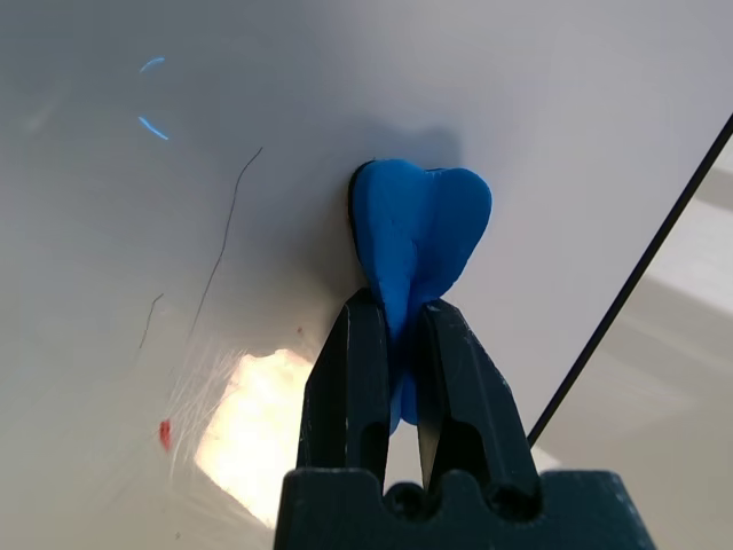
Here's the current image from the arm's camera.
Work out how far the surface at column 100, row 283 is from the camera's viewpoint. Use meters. 0.111
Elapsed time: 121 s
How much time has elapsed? 121 s
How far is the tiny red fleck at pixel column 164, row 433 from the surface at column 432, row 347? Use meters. 0.087
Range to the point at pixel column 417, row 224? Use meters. 0.115
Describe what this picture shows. A black gripper holds a smooth blue object against a shiny pale surface that has a few thin marks, a red spot and a bright reflection.
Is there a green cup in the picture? No, there isn't.
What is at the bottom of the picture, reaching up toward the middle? A black two-fingered gripper
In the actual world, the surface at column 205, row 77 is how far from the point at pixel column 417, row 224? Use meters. 0.061
